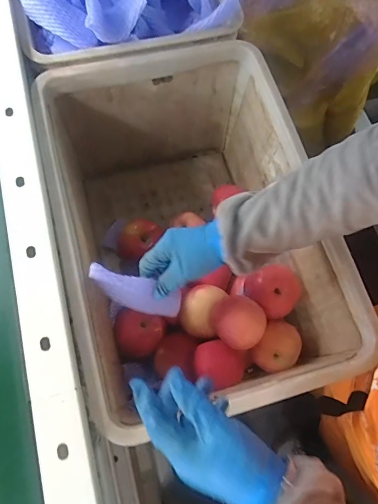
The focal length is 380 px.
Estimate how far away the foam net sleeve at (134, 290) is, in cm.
50.2
